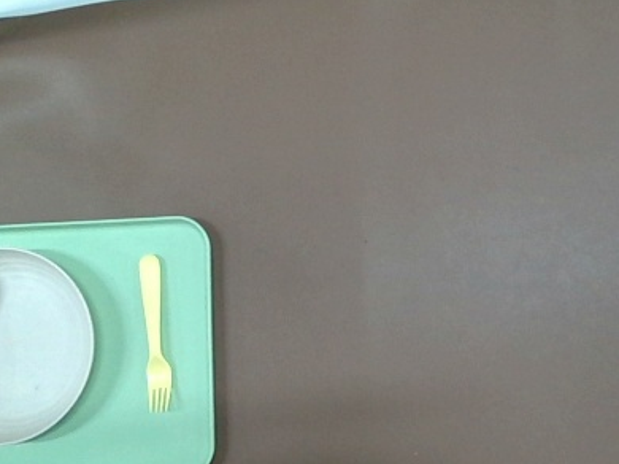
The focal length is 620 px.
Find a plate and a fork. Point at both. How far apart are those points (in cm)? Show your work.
Plate: at (29, 353), depth ≈ 63.0 cm
Fork: at (156, 334), depth ≈ 62.4 cm
Gap in the image plane ≈ 13.6 cm
Depth gap = 63.0 − 62.4 = 0.6 cm
Straight-line distance = √(gap in the image plane² + depth gap²) = √(13.6² + 0.6²) = 13.6 cm
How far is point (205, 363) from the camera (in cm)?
61.9
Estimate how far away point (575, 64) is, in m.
0.62
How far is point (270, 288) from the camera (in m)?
0.62
